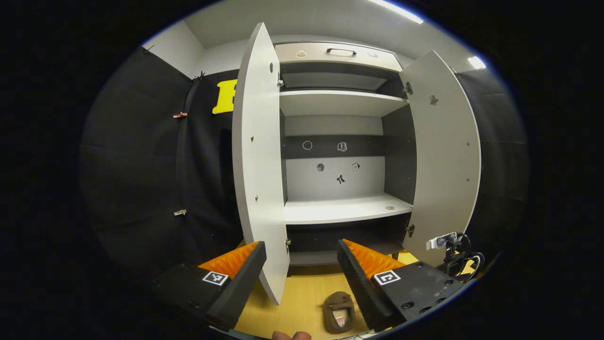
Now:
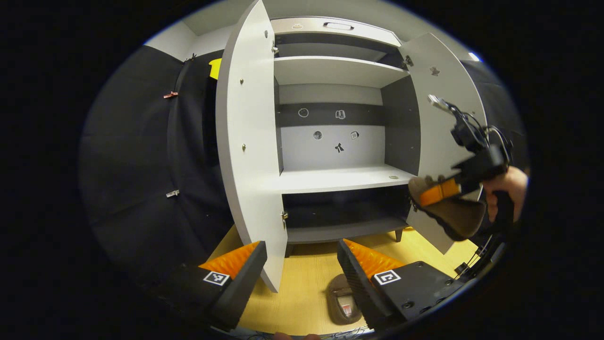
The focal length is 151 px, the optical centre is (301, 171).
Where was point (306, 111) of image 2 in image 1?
[309, 143]
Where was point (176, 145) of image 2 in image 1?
[185, 166]
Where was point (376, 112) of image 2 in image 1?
[377, 142]
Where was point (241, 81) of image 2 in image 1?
[251, 139]
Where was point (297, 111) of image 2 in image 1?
[302, 143]
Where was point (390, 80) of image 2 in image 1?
[390, 109]
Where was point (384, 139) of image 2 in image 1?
[384, 169]
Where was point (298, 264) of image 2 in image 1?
[298, 283]
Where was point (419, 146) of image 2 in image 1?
[415, 176]
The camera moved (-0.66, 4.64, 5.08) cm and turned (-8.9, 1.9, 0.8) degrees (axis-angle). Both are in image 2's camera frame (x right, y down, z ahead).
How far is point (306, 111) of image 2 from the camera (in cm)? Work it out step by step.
In image 1: (309, 143)
Lens distortion: too large to triangulate
Depth by eye ≈ 61.9 cm
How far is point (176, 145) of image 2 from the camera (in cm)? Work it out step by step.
In image 1: (185, 166)
Lens distortion: too large to triangulate
Depth by eye ≈ 71.8 cm
